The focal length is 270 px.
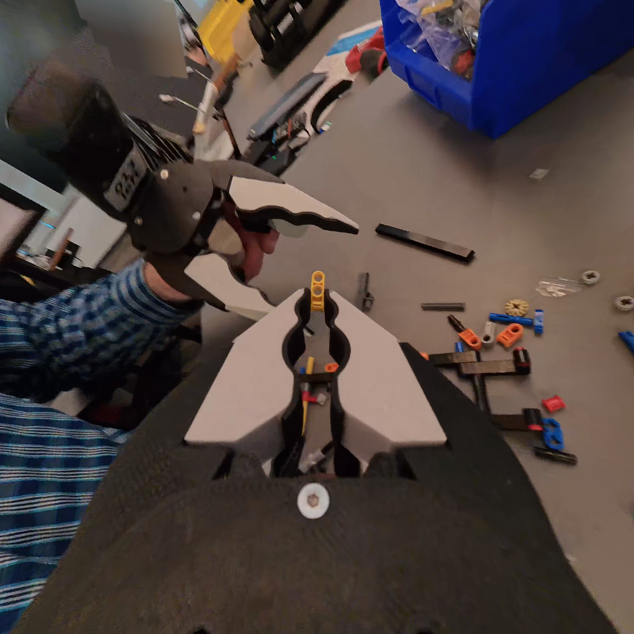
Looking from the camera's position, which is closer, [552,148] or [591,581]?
[591,581]

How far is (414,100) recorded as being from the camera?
337mm

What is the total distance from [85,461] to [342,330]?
0.905 ft

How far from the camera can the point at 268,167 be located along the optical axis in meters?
0.508

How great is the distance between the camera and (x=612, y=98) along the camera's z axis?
0.198m

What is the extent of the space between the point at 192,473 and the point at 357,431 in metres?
0.039

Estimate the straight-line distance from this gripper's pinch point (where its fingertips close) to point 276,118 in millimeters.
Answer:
605

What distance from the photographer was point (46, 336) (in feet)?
1.025

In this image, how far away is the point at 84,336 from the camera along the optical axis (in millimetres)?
311

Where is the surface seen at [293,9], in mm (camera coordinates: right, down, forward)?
(-62, -815, 705)

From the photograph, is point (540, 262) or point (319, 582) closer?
point (319, 582)

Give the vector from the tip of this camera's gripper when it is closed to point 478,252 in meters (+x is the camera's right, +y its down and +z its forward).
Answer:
(0.127, -0.036, 0.058)

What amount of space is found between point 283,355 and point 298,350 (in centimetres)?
1.9

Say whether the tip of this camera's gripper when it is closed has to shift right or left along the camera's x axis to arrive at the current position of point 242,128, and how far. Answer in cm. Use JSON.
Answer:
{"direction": "left", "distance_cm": 22.3}

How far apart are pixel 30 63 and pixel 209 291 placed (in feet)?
12.437

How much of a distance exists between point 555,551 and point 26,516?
29.3 centimetres

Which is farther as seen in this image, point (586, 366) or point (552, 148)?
point (552, 148)

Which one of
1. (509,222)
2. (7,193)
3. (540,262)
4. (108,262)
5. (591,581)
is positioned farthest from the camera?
(108,262)

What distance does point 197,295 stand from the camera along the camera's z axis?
0.189 meters

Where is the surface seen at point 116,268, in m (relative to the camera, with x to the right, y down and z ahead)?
(-2.930, -0.711, 3.885)

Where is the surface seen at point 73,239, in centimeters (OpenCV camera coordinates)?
(-370.3, -118.4, 405.0)

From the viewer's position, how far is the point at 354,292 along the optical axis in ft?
0.878

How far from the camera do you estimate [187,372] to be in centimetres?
169.8

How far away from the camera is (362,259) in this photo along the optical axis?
28.0cm

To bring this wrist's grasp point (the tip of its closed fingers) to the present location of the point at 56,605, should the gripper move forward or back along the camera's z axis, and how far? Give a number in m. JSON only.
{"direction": "back", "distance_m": 0.112}

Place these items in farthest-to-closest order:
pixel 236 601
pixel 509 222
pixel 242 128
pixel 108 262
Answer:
pixel 108 262, pixel 242 128, pixel 509 222, pixel 236 601

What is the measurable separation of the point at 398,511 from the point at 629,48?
36.2 cm
